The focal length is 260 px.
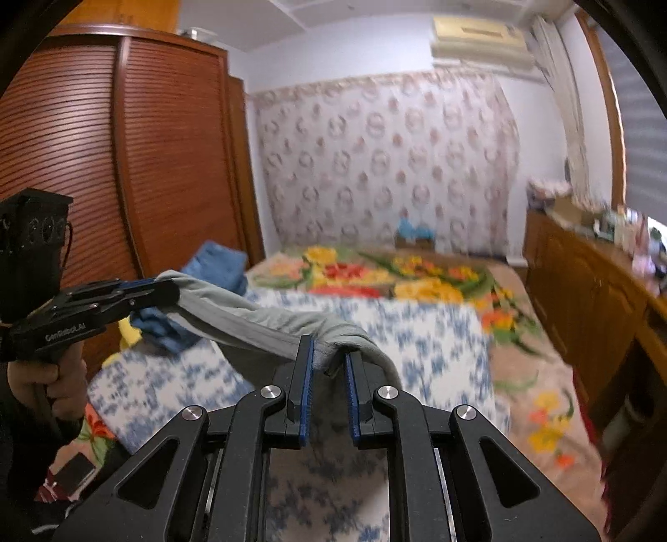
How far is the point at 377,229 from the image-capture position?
217.0cm

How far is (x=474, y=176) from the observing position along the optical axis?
1.67 meters

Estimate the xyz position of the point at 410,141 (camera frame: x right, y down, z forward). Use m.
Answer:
(0.664, -1.071, 1.761)

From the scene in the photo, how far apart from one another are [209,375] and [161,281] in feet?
0.89

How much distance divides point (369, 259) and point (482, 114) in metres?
1.51

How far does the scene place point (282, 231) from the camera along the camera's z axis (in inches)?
97.32

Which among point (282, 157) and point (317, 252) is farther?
point (282, 157)

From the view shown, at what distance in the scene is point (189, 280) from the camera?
172 mm

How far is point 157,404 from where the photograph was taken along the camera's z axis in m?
0.30

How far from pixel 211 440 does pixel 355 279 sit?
3.950 ft

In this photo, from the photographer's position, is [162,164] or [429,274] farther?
[429,274]

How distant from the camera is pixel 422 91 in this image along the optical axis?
59.92 inches

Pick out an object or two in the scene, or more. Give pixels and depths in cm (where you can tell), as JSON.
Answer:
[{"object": "grey pants", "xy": [250, 321], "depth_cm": 14.3}, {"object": "brown louvred wardrobe", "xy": [104, 158]}]

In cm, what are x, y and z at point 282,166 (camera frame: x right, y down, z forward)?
(-41.5, -100.5, 218.6)

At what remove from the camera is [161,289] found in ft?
0.53

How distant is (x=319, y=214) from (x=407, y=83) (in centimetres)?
140.6

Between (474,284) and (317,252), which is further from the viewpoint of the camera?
(317,252)

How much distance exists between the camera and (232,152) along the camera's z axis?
1.29 metres
